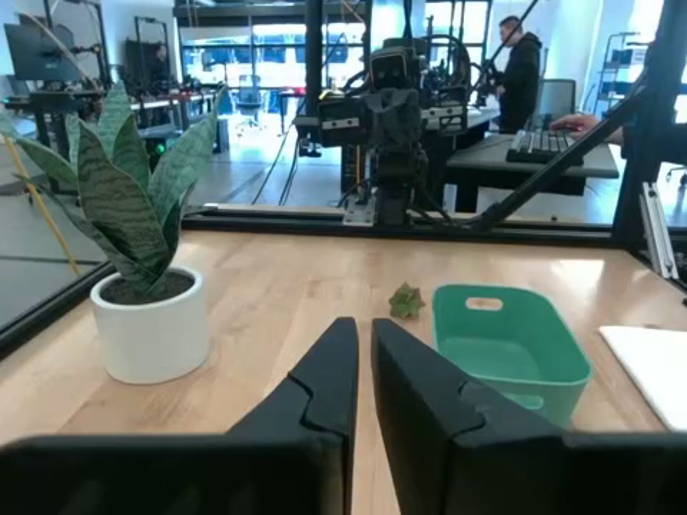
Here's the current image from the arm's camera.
camera-to-surface at [7, 222] distance (centimeters): 347.8
which farther the surface at [551, 155] or the surface at [181, 409]: surface at [551, 155]
camera range to the surface at [286, 364] (centimeters): 42.0
the surface at [405, 381] distance from viewpoint (centimeters): 7.7
proximity winner the surface at [401, 108] vs the surface at [467, 329]: surface at [467, 329]
